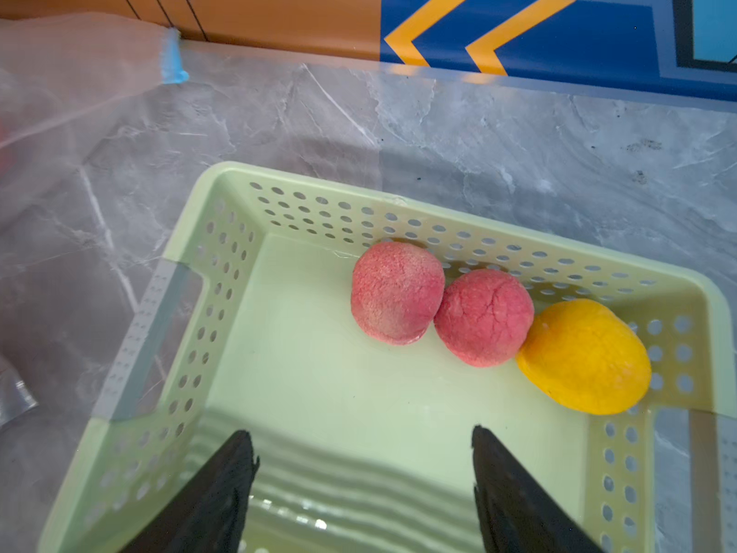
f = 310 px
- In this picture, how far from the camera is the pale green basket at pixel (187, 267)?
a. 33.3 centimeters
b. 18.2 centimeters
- b. 18.2 centimeters
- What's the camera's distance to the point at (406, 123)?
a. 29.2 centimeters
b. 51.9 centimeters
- a. 29.2 centimeters
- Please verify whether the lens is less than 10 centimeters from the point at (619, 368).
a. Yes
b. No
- b. No
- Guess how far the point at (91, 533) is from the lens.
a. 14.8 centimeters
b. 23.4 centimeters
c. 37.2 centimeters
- a. 14.8 centimeters
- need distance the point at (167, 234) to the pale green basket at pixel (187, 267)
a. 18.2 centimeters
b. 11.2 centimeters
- b. 11.2 centimeters
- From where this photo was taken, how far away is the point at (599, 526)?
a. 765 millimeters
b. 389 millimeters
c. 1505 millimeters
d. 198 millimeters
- d. 198 millimeters
